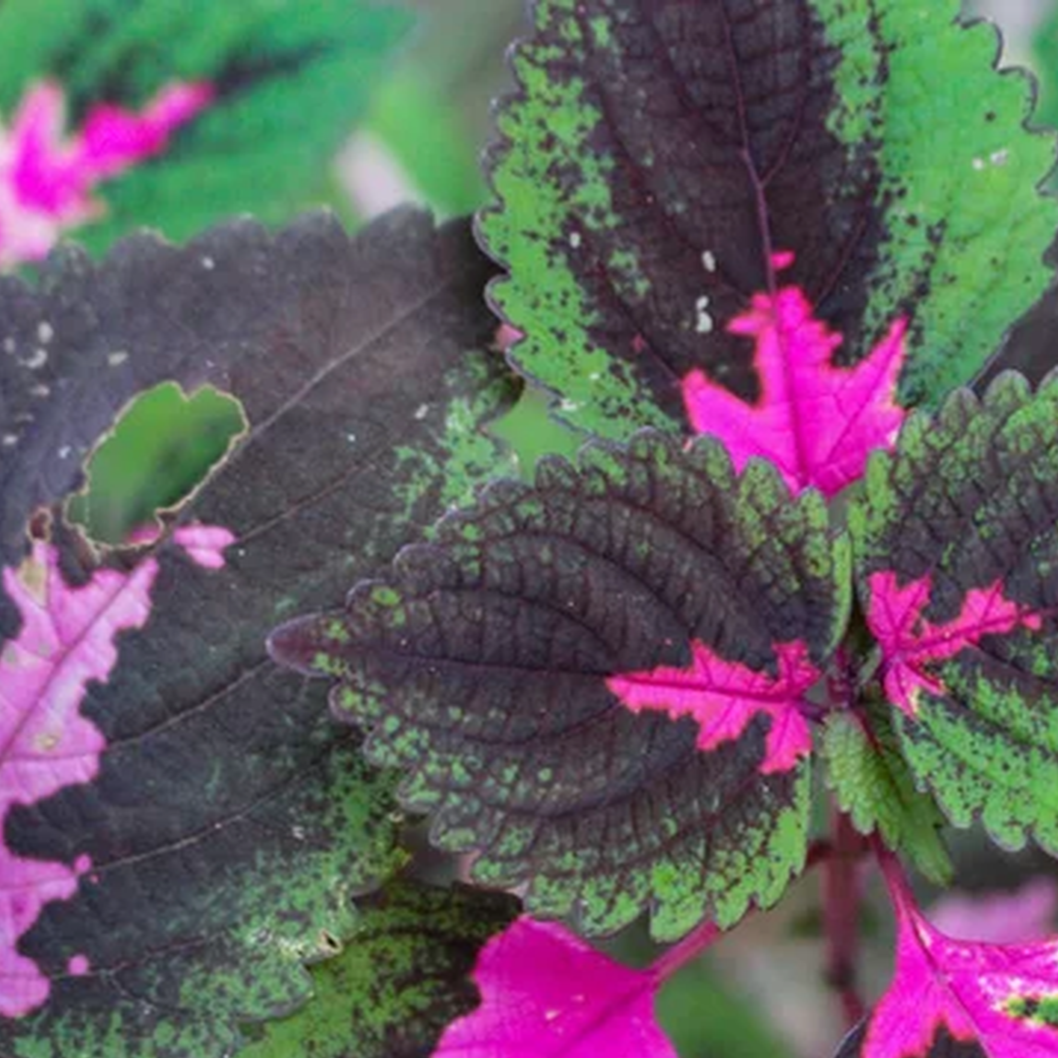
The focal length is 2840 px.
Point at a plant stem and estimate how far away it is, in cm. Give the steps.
Position in the image: (843, 914)
Endpoints: (843, 814), (849, 1024)
Size in the image = sqrt((849 - 843)^2 + (1024 - 814)^2) = 210 px
Actual size ≈ 2.5 cm
Depth = focal length * actual size / size in the image = 2840 * 2.5 / 210 = 33.8 cm
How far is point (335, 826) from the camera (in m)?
0.290
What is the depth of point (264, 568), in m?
0.293
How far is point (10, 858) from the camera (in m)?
0.300
